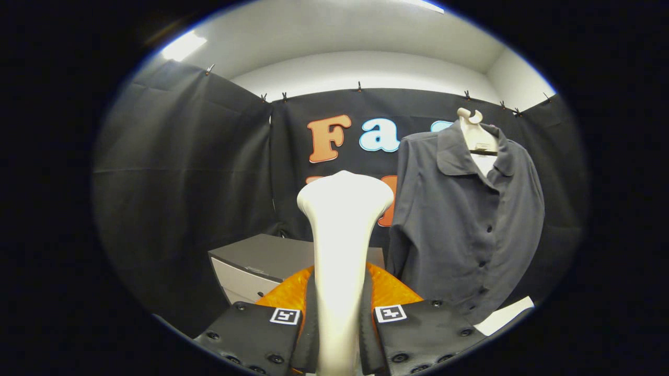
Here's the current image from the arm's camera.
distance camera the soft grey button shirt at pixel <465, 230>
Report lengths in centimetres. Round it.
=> The depth is 29 centimetres.
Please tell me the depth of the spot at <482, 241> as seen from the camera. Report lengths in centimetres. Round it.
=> 27 centimetres or so.
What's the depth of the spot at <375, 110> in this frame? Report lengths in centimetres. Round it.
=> Roughly 98 centimetres from the viewpoint.
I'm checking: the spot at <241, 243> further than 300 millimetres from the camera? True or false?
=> True
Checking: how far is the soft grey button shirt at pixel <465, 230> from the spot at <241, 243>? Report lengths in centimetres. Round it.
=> Best guess: 73 centimetres.
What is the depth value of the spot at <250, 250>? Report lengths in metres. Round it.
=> It's roughly 0.52 metres from the lens.
